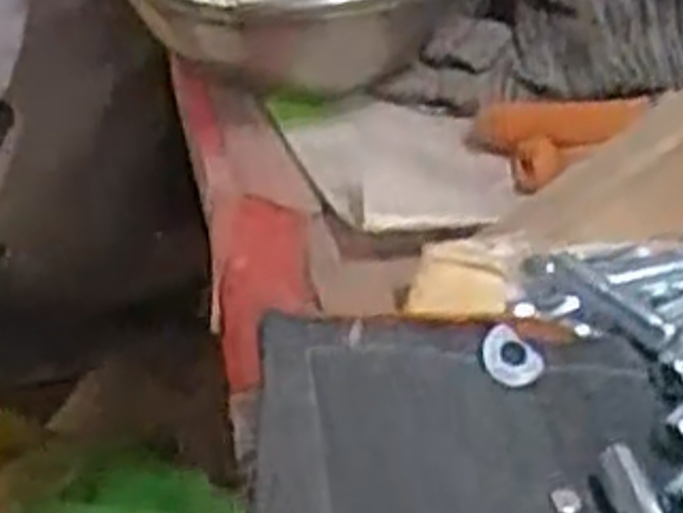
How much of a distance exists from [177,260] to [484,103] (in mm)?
477

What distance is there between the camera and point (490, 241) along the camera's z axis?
0.444 metres

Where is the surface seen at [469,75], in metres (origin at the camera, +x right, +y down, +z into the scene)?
(0.052, -0.074, 0.545)

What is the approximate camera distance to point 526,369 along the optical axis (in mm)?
407

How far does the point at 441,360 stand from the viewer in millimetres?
405

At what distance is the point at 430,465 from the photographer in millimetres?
378

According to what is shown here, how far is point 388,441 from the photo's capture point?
0.381m

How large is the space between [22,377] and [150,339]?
101 mm

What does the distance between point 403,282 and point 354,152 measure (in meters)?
0.075

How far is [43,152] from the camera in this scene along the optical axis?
930mm

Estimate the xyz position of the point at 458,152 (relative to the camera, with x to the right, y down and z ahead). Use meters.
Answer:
(0.046, -0.041, 0.522)

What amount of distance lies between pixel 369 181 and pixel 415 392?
0.123 meters

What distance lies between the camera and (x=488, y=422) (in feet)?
1.290

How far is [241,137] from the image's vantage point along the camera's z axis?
1.742ft

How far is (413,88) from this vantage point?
547 millimetres

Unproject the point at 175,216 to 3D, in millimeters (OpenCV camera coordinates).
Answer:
(-121, -29, 962)
